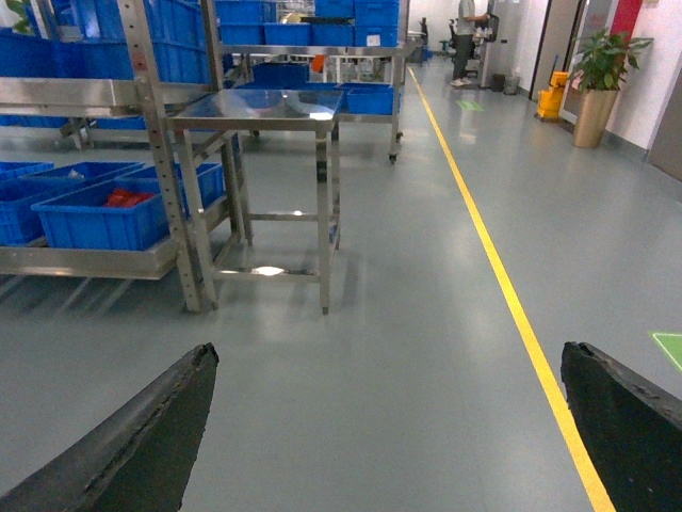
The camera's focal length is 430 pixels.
Pixel (x=108, y=46) appears at a camera distance of 1.59 meters.
From the lens, pixel (x=152, y=415) is about 0.07 meters away.
The depth of pixel (x=654, y=419) is 0.08 meters.
Seen from the camera, pixel (x=153, y=275) lies at a depth of 1.50 meters.
Pixel (x=64, y=296) sits 1.88 meters from the camera.
Depth comparison of pixel (x=185, y=374) and pixel (x=352, y=297): the farther is pixel (x=352, y=297).
The 3D distance between pixel (x=185, y=374) and pixel (x=152, y=415) comes to 0.01 meters.
